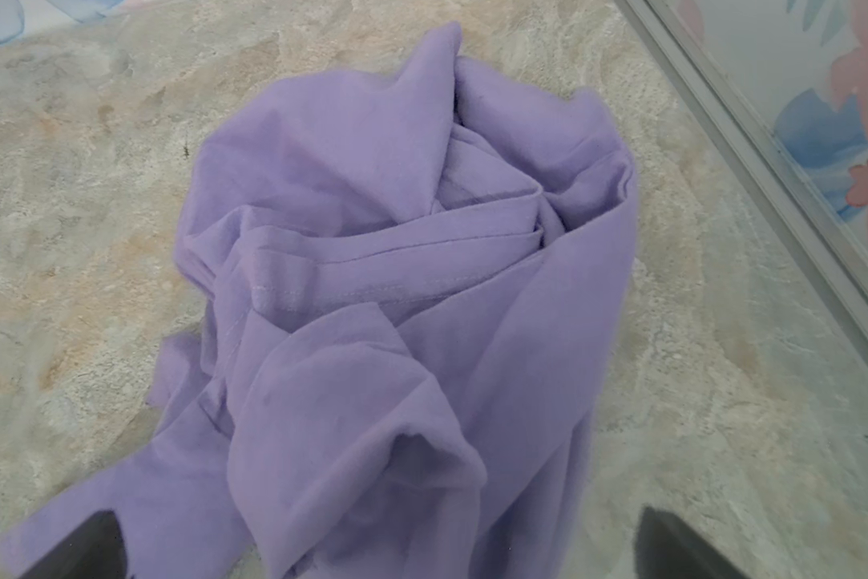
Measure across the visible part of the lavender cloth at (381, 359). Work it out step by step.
Real span ≈ 24.3 cm
Endpoints: (271, 578), (521, 83)
Apparent span = √((521 − 271)² + (578 − 83)²) = 555 px
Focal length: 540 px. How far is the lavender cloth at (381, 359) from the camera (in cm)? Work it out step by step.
Depth = focal length × real span / apparent span = 540 × 24.3 / 555 = 23.6 cm
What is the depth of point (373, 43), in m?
0.386
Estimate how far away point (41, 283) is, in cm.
31.6
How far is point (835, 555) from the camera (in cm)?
20.4
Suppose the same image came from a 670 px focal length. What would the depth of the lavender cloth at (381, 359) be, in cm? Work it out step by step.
Depth = focal length × real span / apparent span = 670 × 24.3 / 555 = 29.3 cm
